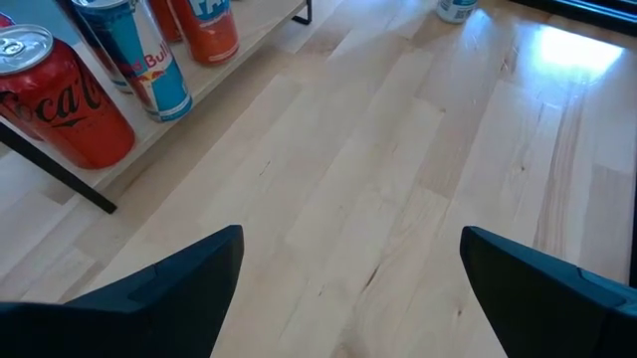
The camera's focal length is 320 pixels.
Question: where's the red can at pixel (x=169, y=24) from the tool tip, lateral vertical and depth
1: 19.3 centimetres right, then 10.3 centimetres down, then 32.7 centimetres forward
2: 19.3 centimetres right, then 10.3 centimetres up, then 32.7 centimetres forward
3: 19.3 centimetres left, then 10.3 centimetres down, then 32.7 centimetres forward
4: 19.3 centimetres left, then 10.3 centimetres up, then 32.7 centimetres forward
Answer: 4

Question: How distant is the blue can at pixel (x=120, y=19) from the gripper fingertips?
1: 68.2 centimetres
2: 43.0 centimetres
3: 108.1 centimetres
4: 27.1 centimetres
Answer: 4

Question: The silver lid at pixel (x=25, y=39): still ahead of the fingertips after they advance 11 centimetres in the direction they face?
1: Yes
2: No
Answer: 1

Question: What is the two-direction offset between the gripper axis and the silver lid at pixel (x=25, y=39)?
1: 23.1 centimetres right, then 7.5 centimetres up
2: 23.1 centimetres left, then 7.5 centimetres down
3: 23.1 centimetres right, then 7.5 centimetres down
4: 23.1 centimetres left, then 7.5 centimetres up
Answer: 4

